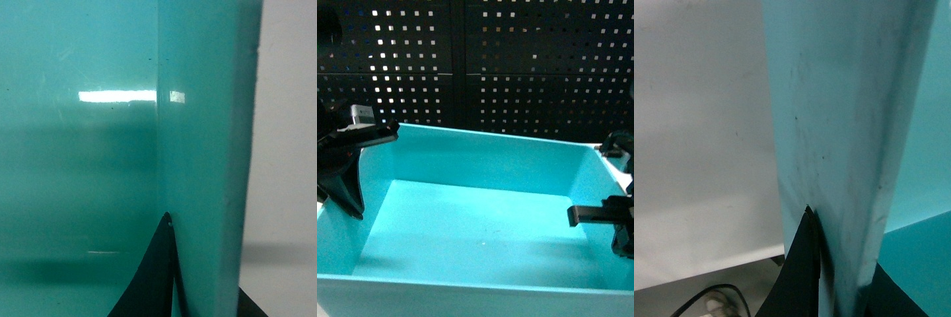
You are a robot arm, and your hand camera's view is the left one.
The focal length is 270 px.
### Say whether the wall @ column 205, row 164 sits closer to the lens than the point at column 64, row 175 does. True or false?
true

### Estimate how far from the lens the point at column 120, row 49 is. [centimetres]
13.0 centimetres

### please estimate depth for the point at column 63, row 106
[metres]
0.137 metres

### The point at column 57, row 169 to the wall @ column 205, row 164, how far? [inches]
4.1 inches

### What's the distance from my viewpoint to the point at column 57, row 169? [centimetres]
14.4 centimetres

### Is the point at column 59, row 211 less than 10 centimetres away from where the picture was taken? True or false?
false

